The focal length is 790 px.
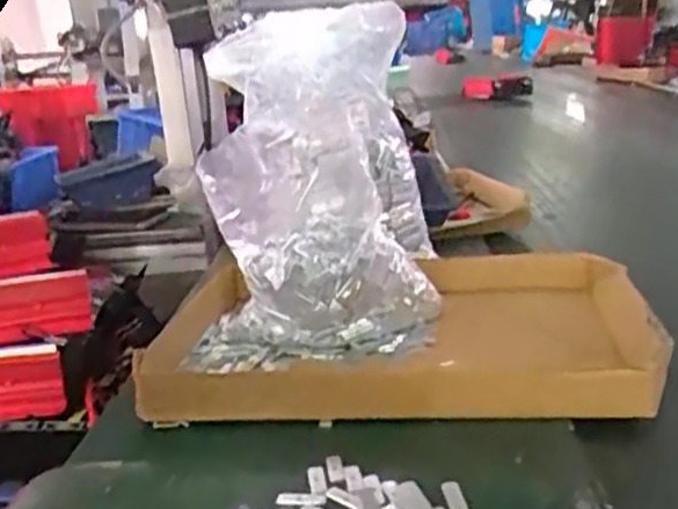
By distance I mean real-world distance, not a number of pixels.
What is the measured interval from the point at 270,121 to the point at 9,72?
6.801 feet

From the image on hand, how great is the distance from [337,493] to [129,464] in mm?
128

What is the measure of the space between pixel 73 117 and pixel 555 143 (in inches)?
33.76

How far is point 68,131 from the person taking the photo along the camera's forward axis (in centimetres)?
123.1

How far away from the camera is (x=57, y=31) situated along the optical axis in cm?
237.5

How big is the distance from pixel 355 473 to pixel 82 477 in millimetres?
148

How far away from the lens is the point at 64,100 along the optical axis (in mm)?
1210

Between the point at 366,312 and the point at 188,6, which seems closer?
the point at 366,312

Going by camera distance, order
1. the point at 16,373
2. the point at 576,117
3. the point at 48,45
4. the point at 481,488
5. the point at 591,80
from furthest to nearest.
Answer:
1. the point at 48,45
2. the point at 576,117
3. the point at 591,80
4. the point at 16,373
5. the point at 481,488

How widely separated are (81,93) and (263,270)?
80.5cm

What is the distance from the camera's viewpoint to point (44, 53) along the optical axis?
93.00 inches

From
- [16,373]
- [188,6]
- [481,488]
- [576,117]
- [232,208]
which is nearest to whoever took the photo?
[481,488]

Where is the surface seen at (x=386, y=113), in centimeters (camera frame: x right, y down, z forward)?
(3.8, -11.3, 63.5)

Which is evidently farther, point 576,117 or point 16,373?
point 576,117

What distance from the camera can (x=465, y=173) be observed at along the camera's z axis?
99.6 centimetres

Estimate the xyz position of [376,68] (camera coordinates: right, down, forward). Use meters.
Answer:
(0.028, -0.140, 0.603)

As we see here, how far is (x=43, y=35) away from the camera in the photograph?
7.880 ft

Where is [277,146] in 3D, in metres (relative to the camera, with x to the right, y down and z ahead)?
(-0.048, -0.085, 0.630)

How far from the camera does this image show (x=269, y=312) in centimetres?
56.0

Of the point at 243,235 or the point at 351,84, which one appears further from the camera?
the point at 351,84

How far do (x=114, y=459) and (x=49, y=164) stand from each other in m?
0.73

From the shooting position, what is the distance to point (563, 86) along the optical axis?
7.026 ft

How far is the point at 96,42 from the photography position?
225.7cm
